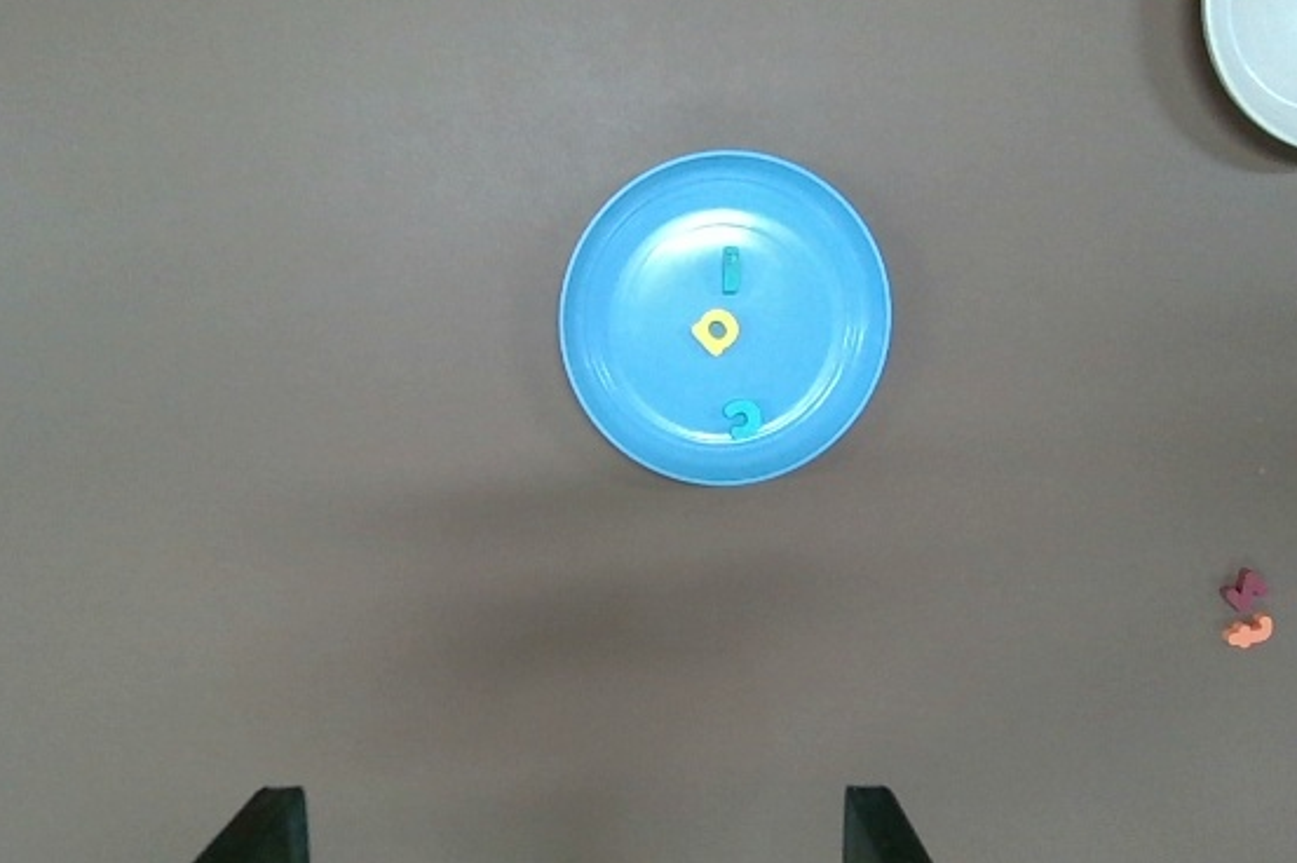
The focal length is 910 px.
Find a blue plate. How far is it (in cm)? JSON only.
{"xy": [615, 359], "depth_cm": 55.5}
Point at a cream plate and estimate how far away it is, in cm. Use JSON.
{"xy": [1284, 31], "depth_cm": 53.4}
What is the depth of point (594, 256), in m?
0.534
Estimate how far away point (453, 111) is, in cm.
53.1
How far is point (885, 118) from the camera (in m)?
0.541
